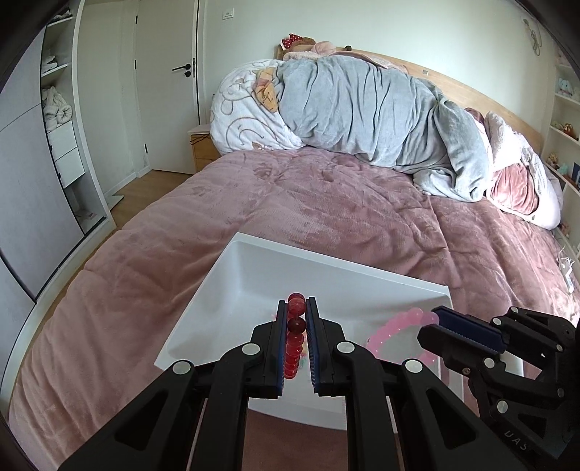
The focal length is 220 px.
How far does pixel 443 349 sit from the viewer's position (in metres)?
0.095

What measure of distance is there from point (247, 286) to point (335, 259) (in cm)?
13.7

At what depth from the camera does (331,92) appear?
606 millimetres

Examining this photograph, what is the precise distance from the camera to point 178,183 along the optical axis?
1695 mm

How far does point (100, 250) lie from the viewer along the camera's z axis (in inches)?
12.01

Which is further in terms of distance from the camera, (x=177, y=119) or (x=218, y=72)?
(x=177, y=119)

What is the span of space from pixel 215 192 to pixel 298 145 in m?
0.444

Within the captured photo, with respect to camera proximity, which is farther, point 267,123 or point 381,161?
point 381,161

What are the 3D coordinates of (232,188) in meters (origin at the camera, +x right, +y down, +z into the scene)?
(-0.144, -0.149, 0.509)

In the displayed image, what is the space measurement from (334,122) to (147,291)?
719 millimetres

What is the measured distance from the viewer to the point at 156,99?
134.8cm

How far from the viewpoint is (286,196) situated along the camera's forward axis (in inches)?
20.61

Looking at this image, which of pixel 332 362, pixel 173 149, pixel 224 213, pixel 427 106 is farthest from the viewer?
pixel 173 149

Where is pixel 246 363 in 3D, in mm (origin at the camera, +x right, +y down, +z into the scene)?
(-16, 40, 70)

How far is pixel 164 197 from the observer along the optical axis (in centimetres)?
44.7

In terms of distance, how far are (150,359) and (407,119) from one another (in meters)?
0.931

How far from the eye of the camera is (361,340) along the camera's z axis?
28.4 centimetres
